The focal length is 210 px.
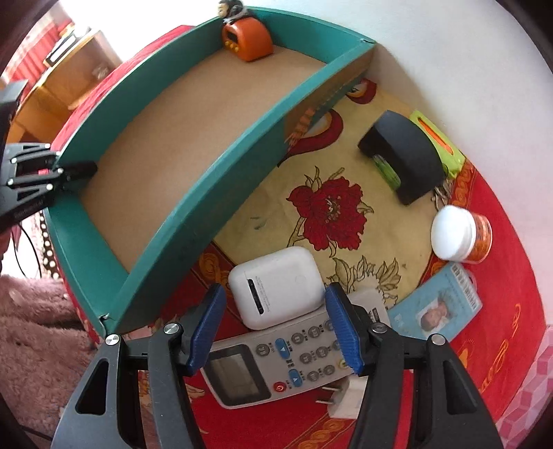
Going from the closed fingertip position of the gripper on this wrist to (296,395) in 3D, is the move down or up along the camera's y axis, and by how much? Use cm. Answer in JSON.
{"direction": "down", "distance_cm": 7.9}

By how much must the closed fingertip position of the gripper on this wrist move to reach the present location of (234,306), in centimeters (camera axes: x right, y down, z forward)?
(-2.9, 1.2, 0.5)

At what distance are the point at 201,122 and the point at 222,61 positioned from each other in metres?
0.100

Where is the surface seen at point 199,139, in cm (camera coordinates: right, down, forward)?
(-6.4, -7.9, 16.0)

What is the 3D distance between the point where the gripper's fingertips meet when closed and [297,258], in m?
0.026

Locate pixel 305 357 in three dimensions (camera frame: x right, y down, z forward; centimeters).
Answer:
(1.8, 7.7, 11.5)

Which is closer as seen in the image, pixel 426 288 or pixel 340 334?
pixel 340 334

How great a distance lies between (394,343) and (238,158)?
0.096 metres

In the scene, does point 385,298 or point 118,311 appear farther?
point 385,298

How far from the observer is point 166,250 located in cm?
8.3

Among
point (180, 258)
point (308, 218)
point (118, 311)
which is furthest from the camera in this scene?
point (308, 218)

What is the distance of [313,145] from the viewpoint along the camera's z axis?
0.153 meters

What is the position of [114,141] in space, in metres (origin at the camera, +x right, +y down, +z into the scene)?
(-0.173, -0.097, 0.163)

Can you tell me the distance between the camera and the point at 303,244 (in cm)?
14.0

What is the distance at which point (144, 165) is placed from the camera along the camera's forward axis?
0.523ft

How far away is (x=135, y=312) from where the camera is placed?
87 millimetres

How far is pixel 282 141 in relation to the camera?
117 mm

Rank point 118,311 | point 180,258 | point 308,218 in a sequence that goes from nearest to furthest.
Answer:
1. point 118,311
2. point 180,258
3. point 308,218

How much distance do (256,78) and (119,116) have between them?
14.7 cm

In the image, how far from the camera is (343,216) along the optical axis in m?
0.143

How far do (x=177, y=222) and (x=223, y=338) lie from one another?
92 millimetres

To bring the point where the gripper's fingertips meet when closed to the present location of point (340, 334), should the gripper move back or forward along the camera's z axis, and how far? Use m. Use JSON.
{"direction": "back", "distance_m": 0.044}

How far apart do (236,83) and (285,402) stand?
11.01 inches

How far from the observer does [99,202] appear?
157mm

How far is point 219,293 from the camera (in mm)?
100

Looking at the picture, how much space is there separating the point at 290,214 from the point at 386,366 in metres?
0.111

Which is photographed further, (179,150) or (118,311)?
(179,150)
